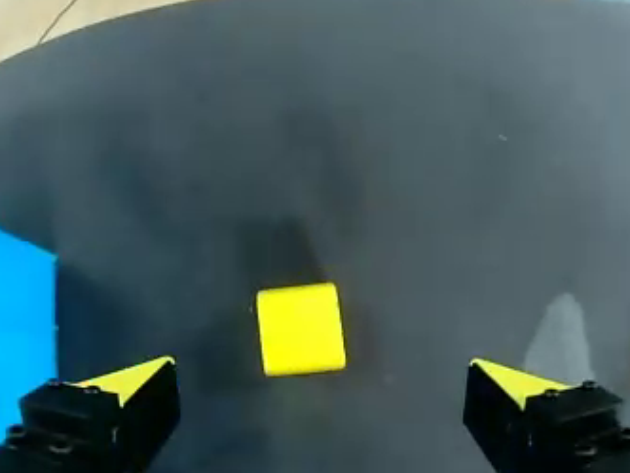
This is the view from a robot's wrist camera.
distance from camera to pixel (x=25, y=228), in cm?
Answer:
~18.7 cm
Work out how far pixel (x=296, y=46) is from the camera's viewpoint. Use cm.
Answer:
~21.3 cm
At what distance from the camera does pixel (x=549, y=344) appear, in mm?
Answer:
~165 mm
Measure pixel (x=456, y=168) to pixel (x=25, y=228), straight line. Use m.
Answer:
~0.241 m
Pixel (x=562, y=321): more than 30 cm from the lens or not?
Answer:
no
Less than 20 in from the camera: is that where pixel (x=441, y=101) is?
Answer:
yes
